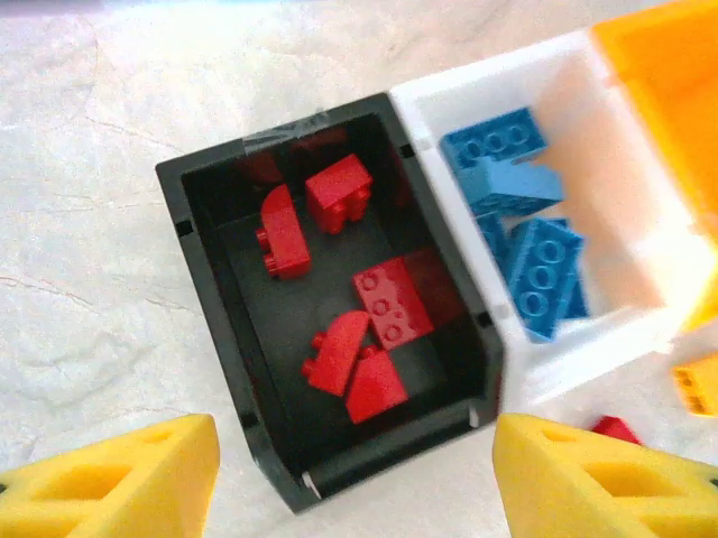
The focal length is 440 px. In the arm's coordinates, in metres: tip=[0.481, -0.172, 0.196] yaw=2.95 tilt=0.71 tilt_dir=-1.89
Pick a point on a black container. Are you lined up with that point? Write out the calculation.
Black container: at (202, 280)
Where the gripper would land if it went straight down: (324, 402)
Error right in the image ≈ -0.057 m
Error up in the image ≈ 0.055 m
Image right, in the arm's axes = (cos(yaw), sin(yaw)) = (cos(2.95), sin(2.95)) = (-0.982, 0.190)
Image up, in the arm's axes = (-sin(yaw), cos(yaw)) = (-0.190, -0.982)
Move = error right · image right + error up · image up = -0.057 · (-0.982, 0.190) + 0.055 · (-0.190, -0.982) = (0.046, -0.065) m
New position = tip + move = (0.481, -0.172) + (0.046, -0.065) = (0.527, -0.237) m
Distance to move = √(0.046² + (-0.065)²) = 0.080 m
Lined up (within 0.02 m)? 0.080 ≥ 0.02, so no
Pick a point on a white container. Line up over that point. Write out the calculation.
White container: at (494, 65)
Where the gripper would land if it went straight down: (324, 402)
Error right in the image ≈ 0.086 m
Error up in the image ≈ 0.171 m
Image right, in the arm's axes = (cos(yaw), sin(yaw)) = (cos(2.95), sin(2.95)) = (-0.982, 0.190)
Image up, in the arm's axes = (-sin(yaw), cos(yaw)) = (-0.190, -0.982)
Move = error right · image right + error up · image up = 0.086 · (-0.982, 0.190) + 0.171 · (-0.190, -0.982) = (-0.117, -0.152) m
New position = tip + move = (0.481, -0.172) + (-0.117, -0.152) = (0.364, -0.324) m
Distance to move = √((-0.117)² + (-0.152)²) = 0.192 m
Lined up already (within 0.02 m)? 0.192 ≥ 0.02, so no
